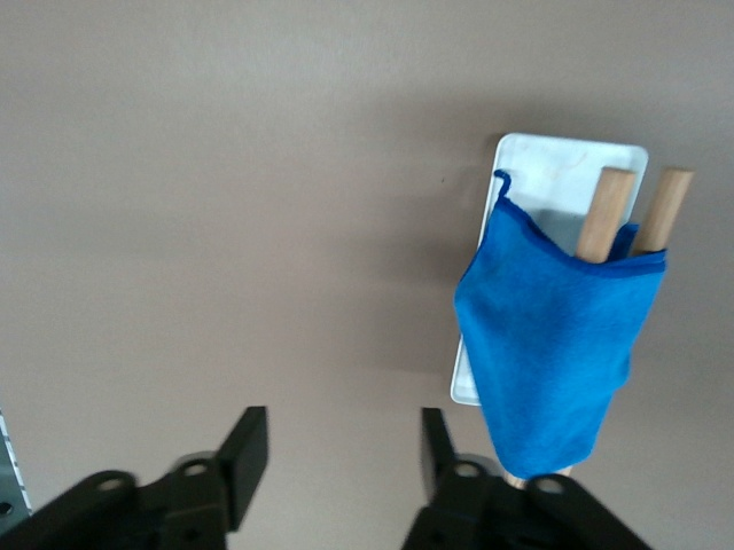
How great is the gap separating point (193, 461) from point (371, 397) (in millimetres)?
324

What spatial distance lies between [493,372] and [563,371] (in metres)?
0.060

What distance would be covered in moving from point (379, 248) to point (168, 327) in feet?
0.723

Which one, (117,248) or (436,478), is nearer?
(436,478)

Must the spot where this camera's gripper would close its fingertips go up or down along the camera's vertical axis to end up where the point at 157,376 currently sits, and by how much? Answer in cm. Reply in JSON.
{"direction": "down", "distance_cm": 3.6}

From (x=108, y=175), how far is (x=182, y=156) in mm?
72

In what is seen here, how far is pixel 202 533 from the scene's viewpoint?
0.084 metres

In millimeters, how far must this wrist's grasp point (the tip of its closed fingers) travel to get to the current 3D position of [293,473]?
354

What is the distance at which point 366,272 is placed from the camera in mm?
384

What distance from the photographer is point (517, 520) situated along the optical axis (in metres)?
0.103

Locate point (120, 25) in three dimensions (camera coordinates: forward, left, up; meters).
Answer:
(0.332, 0.188, 0.192)

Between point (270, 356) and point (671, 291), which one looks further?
point (270, 356)

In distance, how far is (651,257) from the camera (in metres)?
0.231

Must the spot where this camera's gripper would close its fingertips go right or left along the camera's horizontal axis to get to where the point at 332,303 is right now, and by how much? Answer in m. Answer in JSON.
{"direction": "left", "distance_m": 0.024}

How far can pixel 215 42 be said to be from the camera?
32.9 cm

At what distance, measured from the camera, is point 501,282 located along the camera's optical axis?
11.46 inches

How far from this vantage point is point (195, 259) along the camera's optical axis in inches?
15.61

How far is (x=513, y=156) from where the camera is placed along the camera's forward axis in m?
0.329

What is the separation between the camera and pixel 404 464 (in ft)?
1.501

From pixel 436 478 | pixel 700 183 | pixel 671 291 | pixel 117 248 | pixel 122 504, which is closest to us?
pixel 122 504

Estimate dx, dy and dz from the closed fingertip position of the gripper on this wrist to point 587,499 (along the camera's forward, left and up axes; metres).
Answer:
(-0.062, -0.061, 0.011)

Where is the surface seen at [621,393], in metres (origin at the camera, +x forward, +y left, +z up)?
(0.401, -0.227, -0.103)

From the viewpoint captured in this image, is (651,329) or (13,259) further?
(13,259)

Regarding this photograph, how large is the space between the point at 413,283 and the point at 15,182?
36.1 cm

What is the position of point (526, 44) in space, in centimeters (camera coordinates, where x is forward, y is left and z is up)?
(30.8, -10.9, 16.5)

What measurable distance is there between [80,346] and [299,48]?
360mm

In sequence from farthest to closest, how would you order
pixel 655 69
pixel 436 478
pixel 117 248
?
1. pixel 117 248
2. pixel 655 69
3. pixel 436 478
